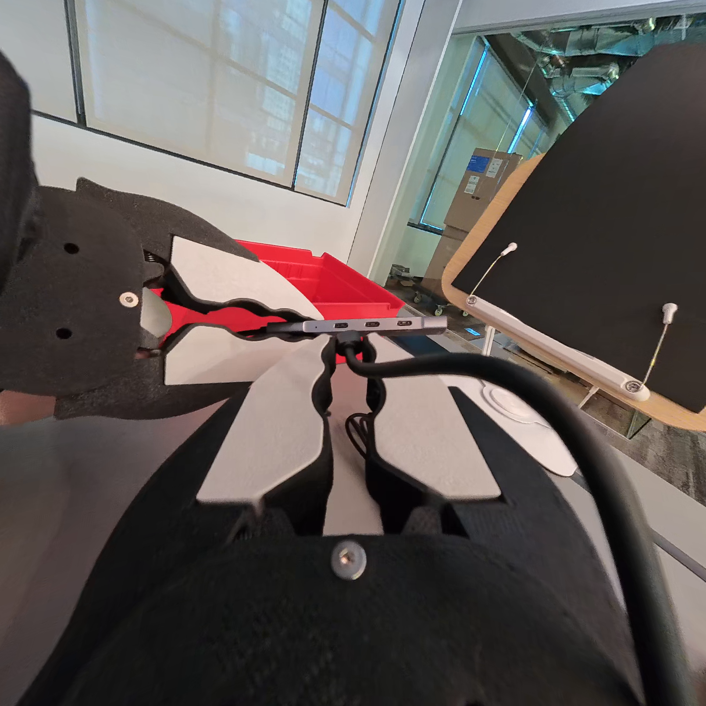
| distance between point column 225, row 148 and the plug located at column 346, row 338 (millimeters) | 3023 |
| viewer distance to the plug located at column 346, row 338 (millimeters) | 135 |
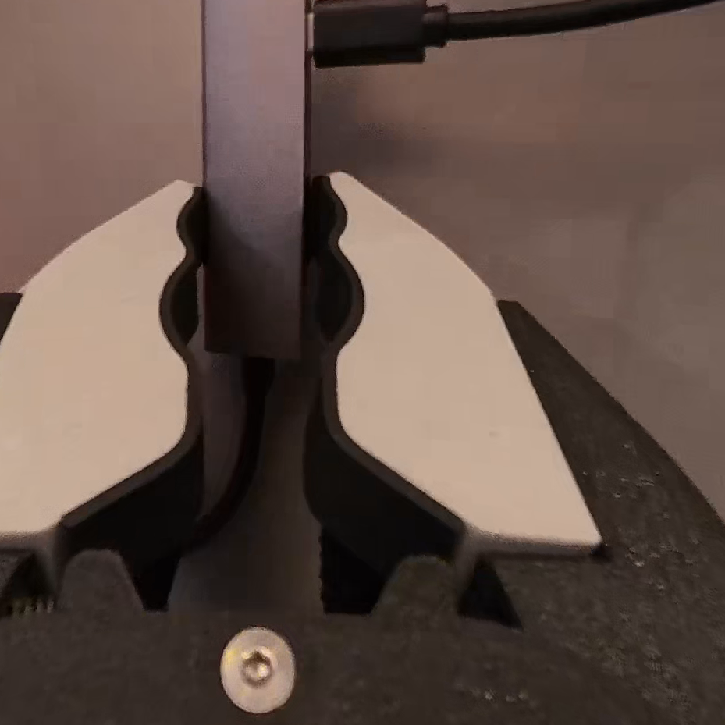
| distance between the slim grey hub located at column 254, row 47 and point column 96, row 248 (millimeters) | 49 |
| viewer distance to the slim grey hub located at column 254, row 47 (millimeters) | 109 |
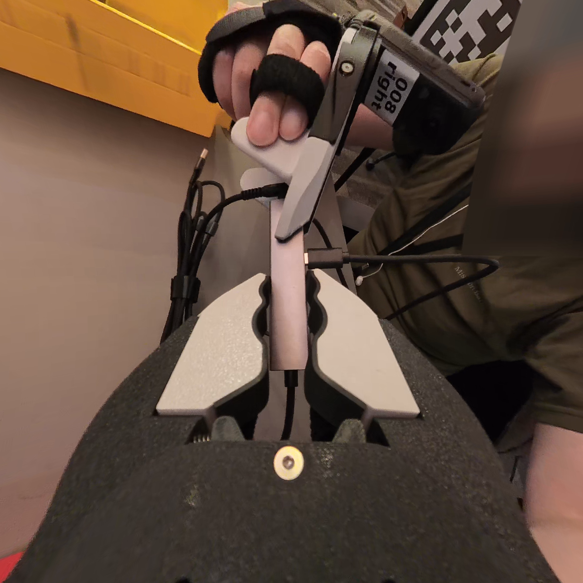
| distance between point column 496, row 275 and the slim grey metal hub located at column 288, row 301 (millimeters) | 358 |
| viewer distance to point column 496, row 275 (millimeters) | 344 |
